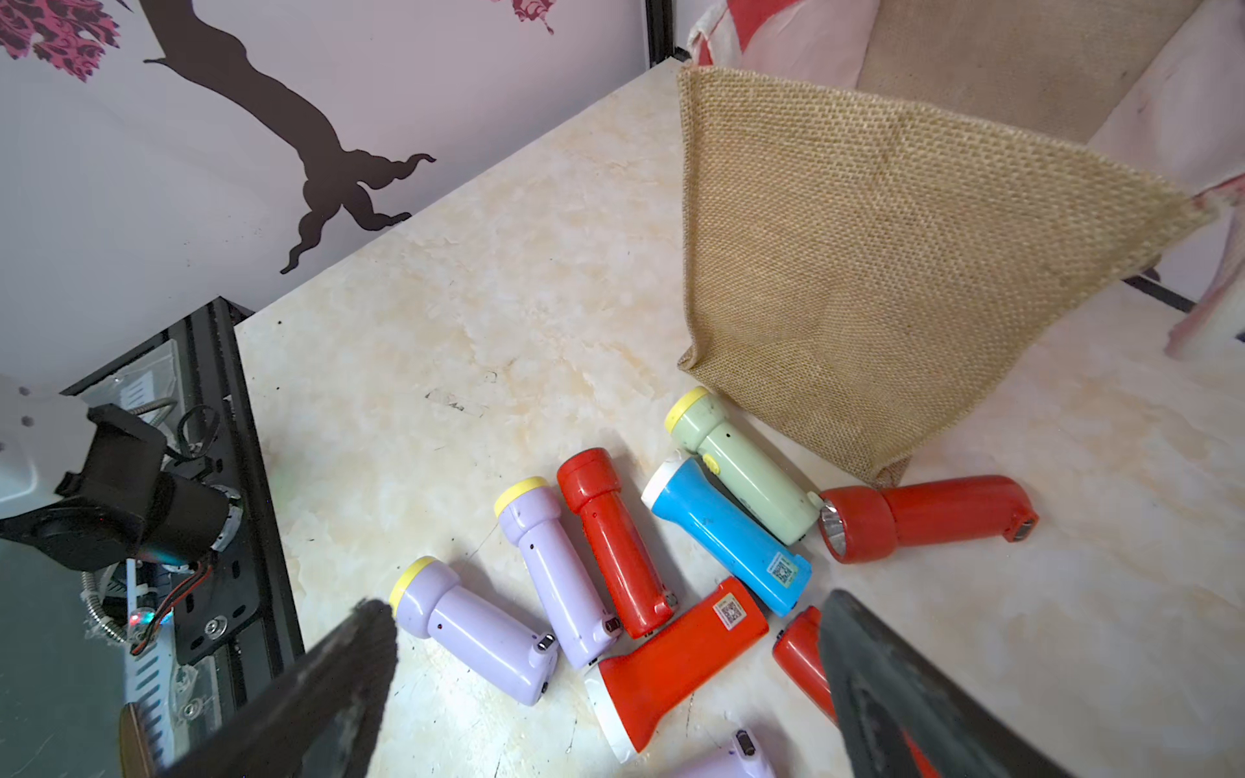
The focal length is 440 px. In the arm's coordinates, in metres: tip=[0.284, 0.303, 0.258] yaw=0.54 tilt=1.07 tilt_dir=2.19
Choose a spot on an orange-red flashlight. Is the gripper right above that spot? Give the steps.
Orange-red flashlight: pixel (674, 648)
Where the gripper would land: (659, 669)
Error right in the picture: about 0.009 m
Error up in the picture: about 0.011 m
Picture right, in the arm's axes = (cos(yaw), sin(yaw)) = (cos(0.54), sin(0.54)) = (0.858, 0.514)
Picture up, in the arm's axes = (-sin(yaw), cos(yaw)) = (-0.514, 0.858)
Move = error right * picture right + error up * picture up = 0.009 * (0.858, 0.514) + 0.011 * (-0.514, 0.858) = (0.002, 0.014) m
Target = tip + move = (0.284, 0.303) + (0.002, 0.014) = (0.286, 0.317) m
Length of the move = sqrt(0.002^2 + 0.014^2) = 0.014 m
Lined up (within 0.02 m)? 0.014 < 0.02, so yes
